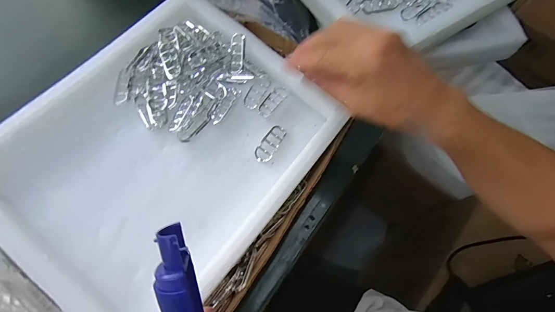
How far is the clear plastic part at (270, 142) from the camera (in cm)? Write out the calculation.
Endpoints: (282, 127), (258, 162)
Physical size ≈ 5.2 cm
Apparent size = √((282 − 258)² + (162 − 127)²) = 42 px
Focal length ≈ 310 px
Distance from the camera = focal length × physical size / apparent size = 310 × 5.2 / 42 = 38.4 cm
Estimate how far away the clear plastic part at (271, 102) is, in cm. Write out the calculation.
Endpoints: (284, 88), (259, 114)
Physical size ≈ 4.6 cm
Apparent size = √((284 − 259)² + (114 − 88)²) = 36 px
Distance from the camera = focal length × physical size / apparent size = 310 × 4.6 / 36 = 39.6 cm
